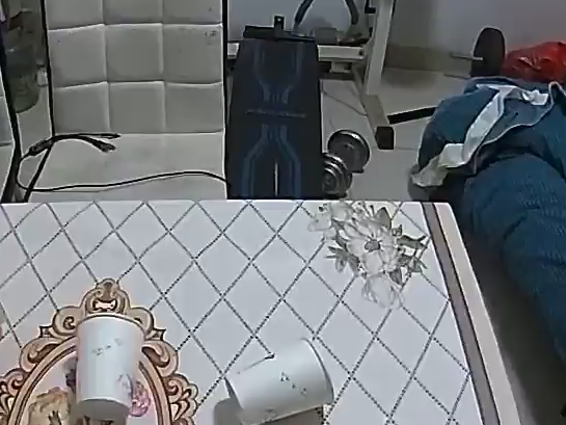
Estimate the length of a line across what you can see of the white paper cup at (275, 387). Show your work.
Real span ≈ 9.2 cm
Endpoints: (232, 402), (327, 370)
Span in pixels = √((327 − 232)² + (402 − 370)²) = 100 px
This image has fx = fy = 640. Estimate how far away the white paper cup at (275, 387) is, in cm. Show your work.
Depth = focal length × real span ÷ span in pixels = 640 × 9.2 ÷ 100 = 58.9 cm
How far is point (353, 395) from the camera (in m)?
0.640
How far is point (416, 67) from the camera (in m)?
2.525
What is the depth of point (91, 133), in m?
1.424
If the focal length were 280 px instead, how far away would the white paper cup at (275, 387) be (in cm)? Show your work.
Depth = focal length × real span ÷ span in pixels = 280 × 9.2 ÷ 100 = 25.8 cm
